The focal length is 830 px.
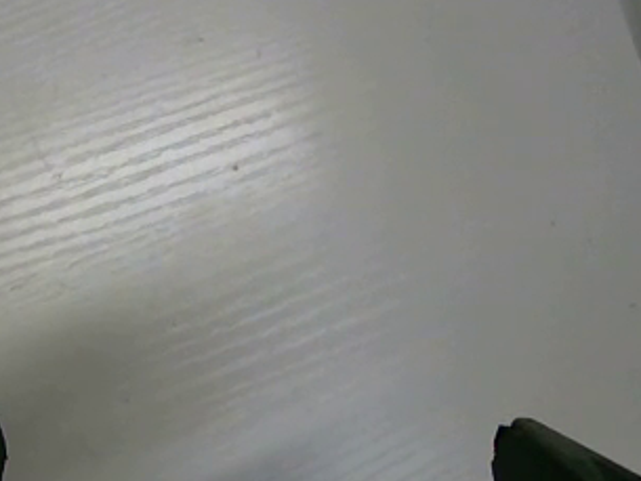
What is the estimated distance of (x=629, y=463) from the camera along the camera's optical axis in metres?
0.273

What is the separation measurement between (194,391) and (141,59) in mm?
95

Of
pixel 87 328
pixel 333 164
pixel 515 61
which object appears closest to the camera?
pixel 87 328

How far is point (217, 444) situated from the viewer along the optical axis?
0.233 m

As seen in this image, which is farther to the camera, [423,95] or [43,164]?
[423,95]

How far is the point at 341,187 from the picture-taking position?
251 millimetres

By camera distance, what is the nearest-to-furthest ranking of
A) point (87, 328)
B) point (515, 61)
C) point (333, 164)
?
point (87, 328)
point (333, 164)
point (515, 61)

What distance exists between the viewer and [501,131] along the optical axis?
268 mm

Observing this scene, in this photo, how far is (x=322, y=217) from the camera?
0.248m

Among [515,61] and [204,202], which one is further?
[515,61]

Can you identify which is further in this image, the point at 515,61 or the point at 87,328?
the point at 515,61

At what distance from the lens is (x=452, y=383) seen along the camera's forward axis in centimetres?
25.6

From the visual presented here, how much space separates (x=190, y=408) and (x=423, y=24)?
136mm

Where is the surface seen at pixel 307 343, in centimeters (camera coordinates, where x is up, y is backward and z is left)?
(-3.1, -24.3, 0.4)

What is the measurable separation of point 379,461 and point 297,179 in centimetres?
8.8

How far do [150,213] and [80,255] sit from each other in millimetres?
23

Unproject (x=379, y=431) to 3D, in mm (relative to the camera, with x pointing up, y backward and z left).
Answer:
(-58, -248, -18)

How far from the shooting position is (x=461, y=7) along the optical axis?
0.875 ft

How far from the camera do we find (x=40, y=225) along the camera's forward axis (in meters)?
0.224

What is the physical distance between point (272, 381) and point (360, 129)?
80 mm

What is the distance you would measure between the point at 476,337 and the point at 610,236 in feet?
0.191

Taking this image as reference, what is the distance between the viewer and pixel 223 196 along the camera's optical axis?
240mm

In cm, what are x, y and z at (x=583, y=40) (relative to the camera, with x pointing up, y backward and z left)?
(6.4, -27.9, -8.4)
